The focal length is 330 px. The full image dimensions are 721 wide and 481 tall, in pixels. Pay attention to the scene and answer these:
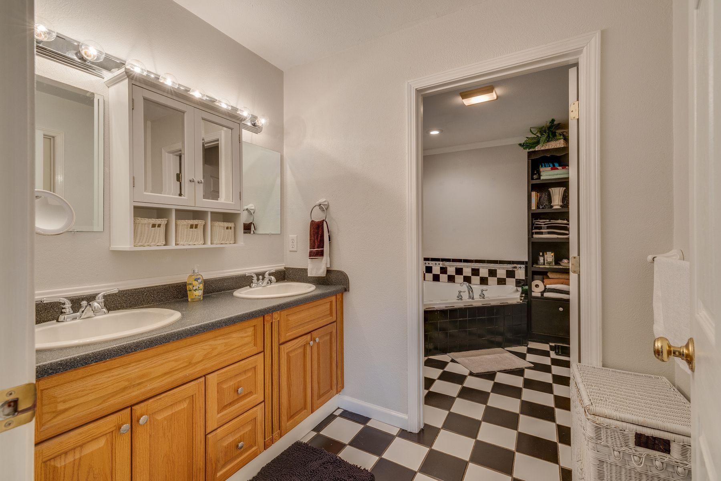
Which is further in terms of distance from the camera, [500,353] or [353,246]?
[500,353]

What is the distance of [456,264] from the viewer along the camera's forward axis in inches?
176

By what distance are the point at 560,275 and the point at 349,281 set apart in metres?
2.62

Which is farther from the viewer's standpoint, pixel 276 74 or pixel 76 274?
pixel 276 74

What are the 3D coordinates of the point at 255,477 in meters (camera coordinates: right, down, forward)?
(-0.49, 1.11, 1.54)

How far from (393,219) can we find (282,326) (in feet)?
2.95

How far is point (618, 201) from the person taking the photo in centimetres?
148

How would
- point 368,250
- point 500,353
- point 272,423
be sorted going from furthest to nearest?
point 500,353, point 368,250, point 272,423

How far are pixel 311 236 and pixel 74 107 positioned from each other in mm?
1335

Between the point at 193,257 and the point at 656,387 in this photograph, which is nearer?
the point at 656,387

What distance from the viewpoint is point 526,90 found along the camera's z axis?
2.76 metres

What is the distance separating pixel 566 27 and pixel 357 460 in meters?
2.39

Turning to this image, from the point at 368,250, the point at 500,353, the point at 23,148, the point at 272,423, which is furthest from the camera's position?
the point at 500,353

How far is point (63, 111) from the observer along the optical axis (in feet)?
4.53

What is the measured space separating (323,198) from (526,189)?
114 inches

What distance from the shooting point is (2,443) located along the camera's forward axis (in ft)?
1.37

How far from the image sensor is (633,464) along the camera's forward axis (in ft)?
3.64

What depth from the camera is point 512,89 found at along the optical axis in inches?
108

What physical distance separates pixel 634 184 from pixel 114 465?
89.2 inches

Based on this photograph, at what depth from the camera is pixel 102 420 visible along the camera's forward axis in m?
1.04

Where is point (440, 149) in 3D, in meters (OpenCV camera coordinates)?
(1.11, -1.26, 4.56)

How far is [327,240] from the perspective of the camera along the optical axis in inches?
87.0

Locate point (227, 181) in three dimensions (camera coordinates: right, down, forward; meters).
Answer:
(-0.78, -0.34, 1.93)
